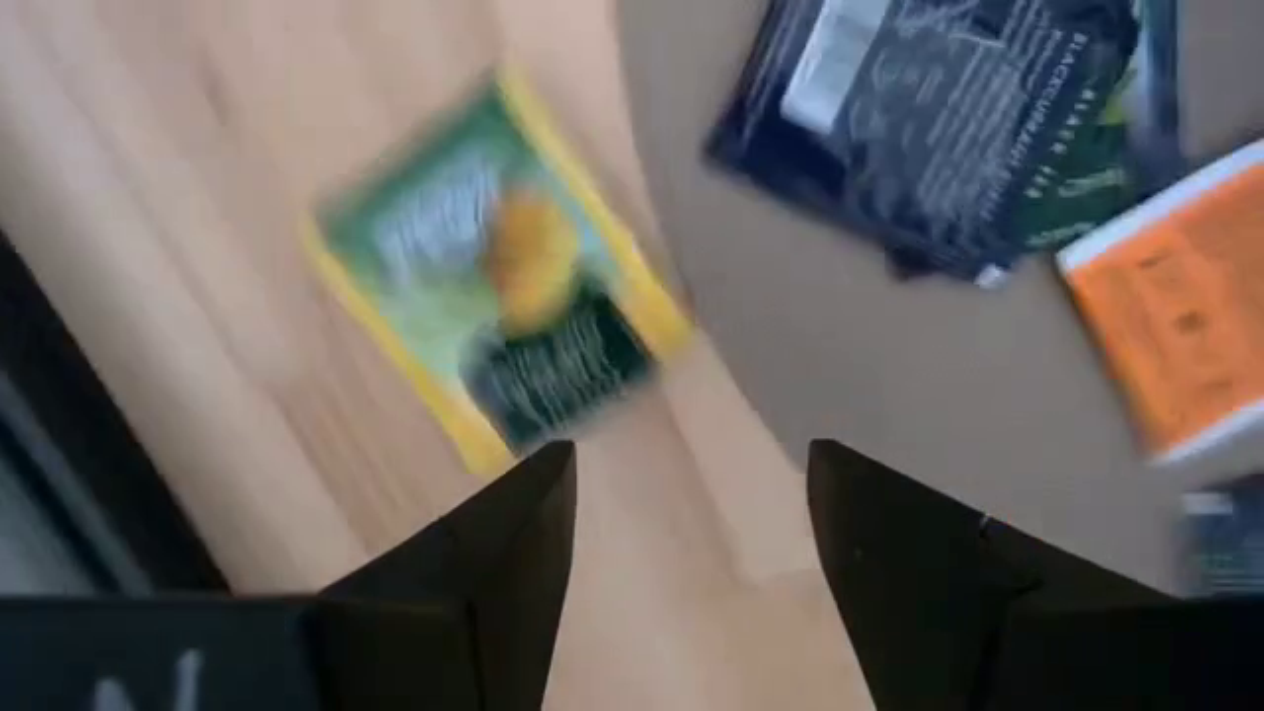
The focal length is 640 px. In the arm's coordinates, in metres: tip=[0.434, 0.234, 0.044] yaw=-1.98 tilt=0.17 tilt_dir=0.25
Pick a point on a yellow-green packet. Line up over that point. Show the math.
Yellow-green packet: pixel (494, 297)
Going straight down, the gripper lands at: (700, 393)
Gap right in the picture ≈ -0.049 m
Gap up in the picture ≈ 0.025 m
Picture right, in the arm's axes = (cos(yaw), sin(yaw)) = (cos(-1.98), sin(-1.98)) = (-0.398, -0.917)
Picture up, in the arm's axes = (-sin(yaw), cos(yaw)) = (0.917, -0.398)
Move = gap right × picture right + gap up × picture up = -0.049 × (-0.398, -0.917) + 0.025 × (0.917, -0.398) = (0.042, 0.035) m
Target = tip + move = (0.434, 0.234) + (0.042, 0.035) = (0.476, 0.269) m
Length of the move = √(0.042² + 0.035²) = 0.055 m
Lined up before the move (within 0.02 m)? 0.055 ≥ 0.02, so no
